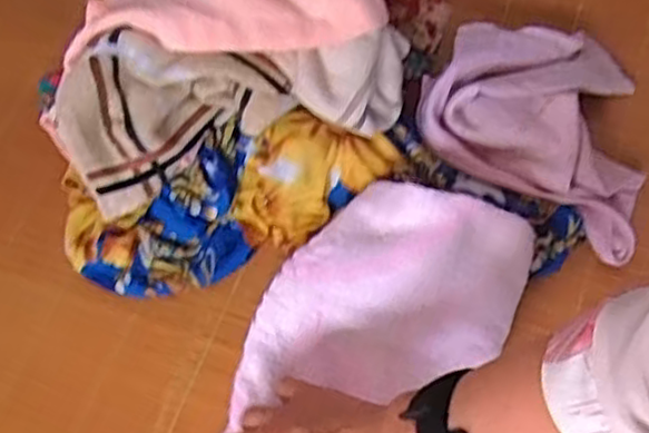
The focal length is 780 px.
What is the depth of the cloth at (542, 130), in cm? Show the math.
Opposite edges: (419, 98), (635, 238)
Actual span ≈ 20.1 cm
Span in pixels = √((635 − 419)² + (238 − 98)²) = 257 px
Depth = focal length × actual span / span in pixels = 780 × 20.1 / 257 = 61.0 cm
